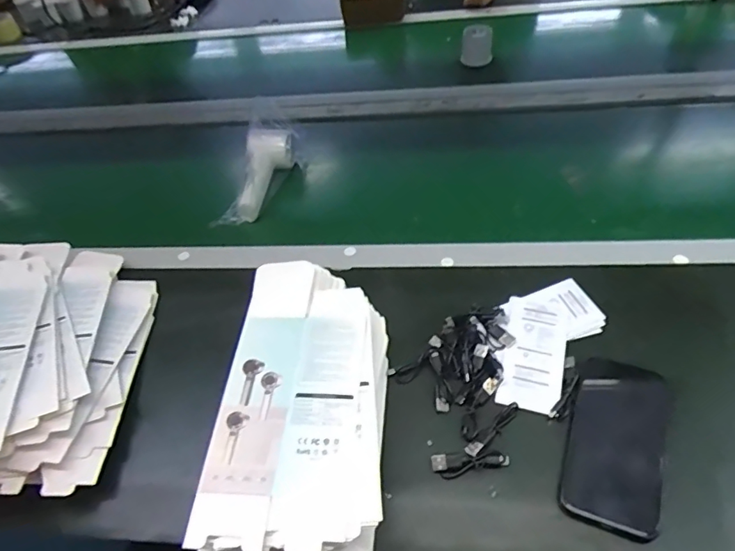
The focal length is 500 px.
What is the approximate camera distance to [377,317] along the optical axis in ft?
1.622

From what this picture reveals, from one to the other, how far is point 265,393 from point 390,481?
132 mm

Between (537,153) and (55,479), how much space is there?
799 mm

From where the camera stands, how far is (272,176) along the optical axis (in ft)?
2.333

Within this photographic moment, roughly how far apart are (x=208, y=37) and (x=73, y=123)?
1.333ft

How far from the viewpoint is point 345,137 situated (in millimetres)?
792

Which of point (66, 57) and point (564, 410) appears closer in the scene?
point (564, 410)

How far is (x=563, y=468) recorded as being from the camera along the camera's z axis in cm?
41.4

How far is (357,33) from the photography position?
1100 millimetres

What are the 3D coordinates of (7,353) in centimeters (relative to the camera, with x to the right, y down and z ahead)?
(-33.5, 7.2, 46.3)

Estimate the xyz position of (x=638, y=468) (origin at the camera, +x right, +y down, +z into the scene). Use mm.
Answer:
(221, 158, 406)

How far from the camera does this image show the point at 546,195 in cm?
87.9

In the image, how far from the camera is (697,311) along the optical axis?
1.591ft

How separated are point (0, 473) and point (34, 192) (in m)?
0.775

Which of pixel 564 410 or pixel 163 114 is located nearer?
pixel 564 410

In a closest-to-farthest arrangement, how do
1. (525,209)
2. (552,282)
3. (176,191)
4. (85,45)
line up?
(552,282), (525,209), (176,191), (85,45)

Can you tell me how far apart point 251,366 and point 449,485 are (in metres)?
0.198

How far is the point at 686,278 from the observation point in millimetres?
519

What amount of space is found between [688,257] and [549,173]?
0.353 metres

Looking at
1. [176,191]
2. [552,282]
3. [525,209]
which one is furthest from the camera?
[176,191]

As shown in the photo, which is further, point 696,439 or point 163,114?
point 163,114

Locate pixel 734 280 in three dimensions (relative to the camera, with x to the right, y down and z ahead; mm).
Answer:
(378, 5, 512)

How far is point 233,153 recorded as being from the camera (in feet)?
2.865
